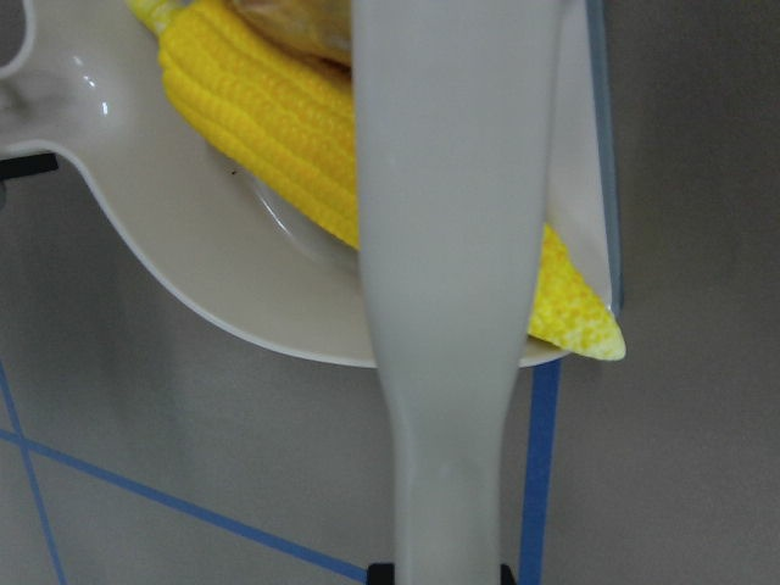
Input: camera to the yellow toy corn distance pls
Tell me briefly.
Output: It's 17.8 centimeters away.
